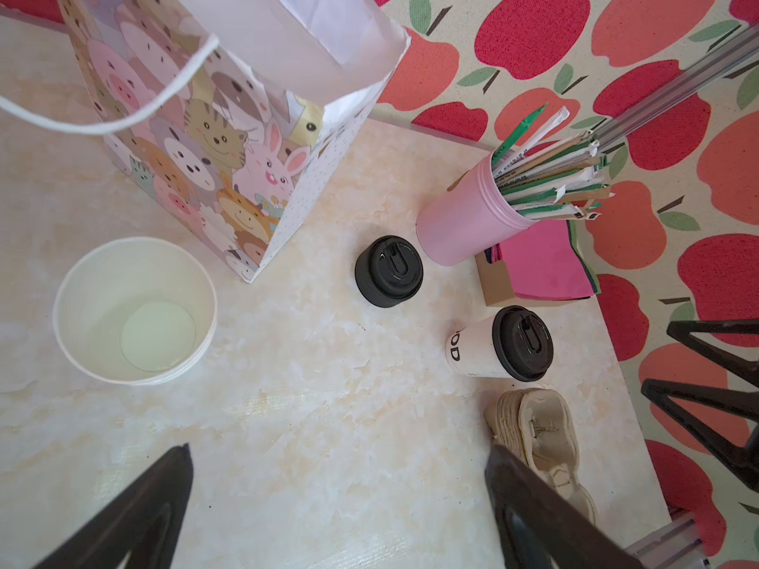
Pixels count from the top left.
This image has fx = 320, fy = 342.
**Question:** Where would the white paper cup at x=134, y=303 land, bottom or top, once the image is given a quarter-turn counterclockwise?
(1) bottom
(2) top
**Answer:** 1

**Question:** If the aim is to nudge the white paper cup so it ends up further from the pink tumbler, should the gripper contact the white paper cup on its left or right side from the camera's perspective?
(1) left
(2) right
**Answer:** 2

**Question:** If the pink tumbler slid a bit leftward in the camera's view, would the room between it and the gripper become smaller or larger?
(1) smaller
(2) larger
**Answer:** 1

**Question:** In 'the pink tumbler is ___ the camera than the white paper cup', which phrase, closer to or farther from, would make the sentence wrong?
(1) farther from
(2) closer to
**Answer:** 2

